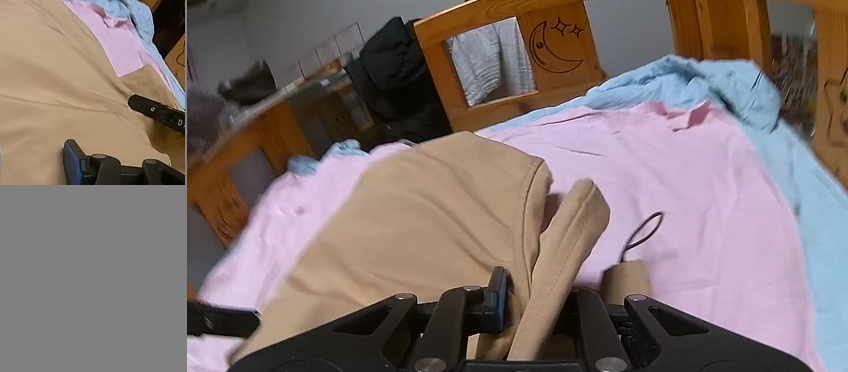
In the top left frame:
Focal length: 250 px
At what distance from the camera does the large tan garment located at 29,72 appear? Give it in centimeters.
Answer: 20.2 cm
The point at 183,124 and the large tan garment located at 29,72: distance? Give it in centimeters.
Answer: 16.0 cm
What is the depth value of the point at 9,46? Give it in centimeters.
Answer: 21.2 cm
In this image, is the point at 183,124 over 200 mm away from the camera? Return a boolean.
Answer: True
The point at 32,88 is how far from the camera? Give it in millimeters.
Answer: 196 mm
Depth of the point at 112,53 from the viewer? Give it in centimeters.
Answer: 52.3 cm
